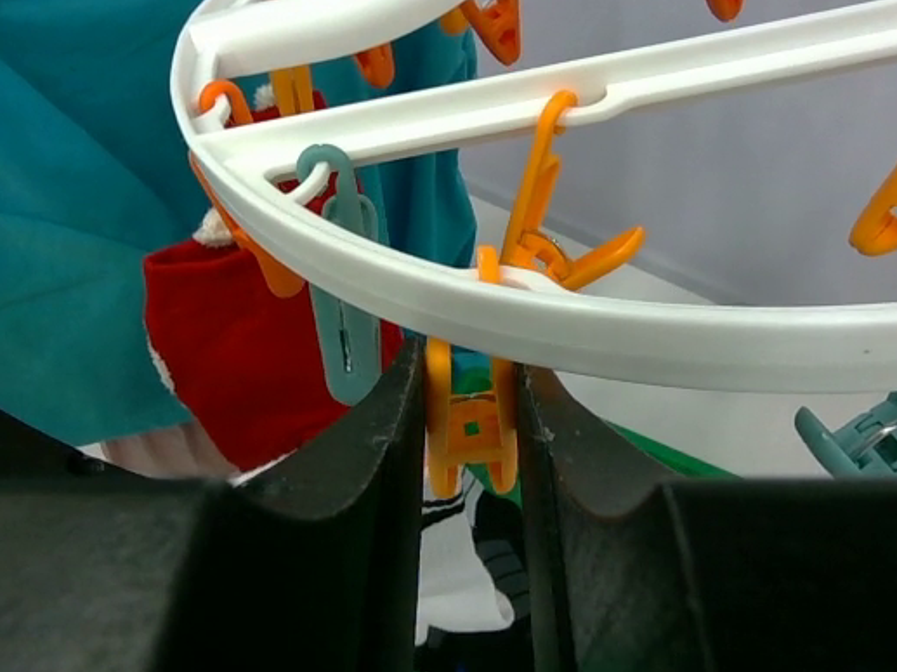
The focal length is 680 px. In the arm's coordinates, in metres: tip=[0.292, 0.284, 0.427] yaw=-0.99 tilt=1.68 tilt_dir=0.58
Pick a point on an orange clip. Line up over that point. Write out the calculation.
Orange clip: at (469, 445)
Going straight down, the gripper lands at: (471, 617)
Offset right in the picture ≈ 0.000 m
Offset up in the picture ≈ -0.020 m (measured parallel to the ground, though from here the point appears above the landing spot)
Picture right, in the arm's axes = (cos(yaw), sin(yaw)) = (cos(-0.99), sin(-0.99)) = (0.549, -0.836)
Picture up, in the arm's axes = (-sin(yaw), cos(yaw)) = (0.836, 0.549)
Move = offset right × picture right + offset up × picture up = 0.000 × (0.549, -0.836) + (-0.020) × (0.836, 0.549) = (-0.017, -0.011) m
Target = tip + move = (0.292, 0.284) + (-0.017, -0.011) = (0.275, 0.273) m
Length of the move = √((-0.017)² + (-0.011)²) = 0.02025 m
Lined up before moving (within 0.02 m)? 0.02025 ≥ 0.02, so no
